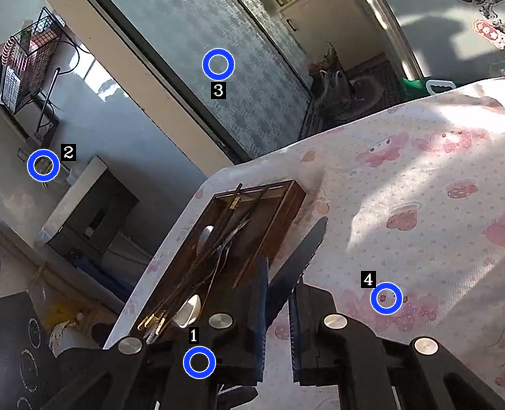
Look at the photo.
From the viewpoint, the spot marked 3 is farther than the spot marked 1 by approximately 43.4 in.
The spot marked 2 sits 42.3 in from the camera.
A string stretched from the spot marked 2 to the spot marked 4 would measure 54.3 in.
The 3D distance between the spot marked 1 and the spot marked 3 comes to 50.5 in.
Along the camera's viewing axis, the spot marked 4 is 8.1 in out.
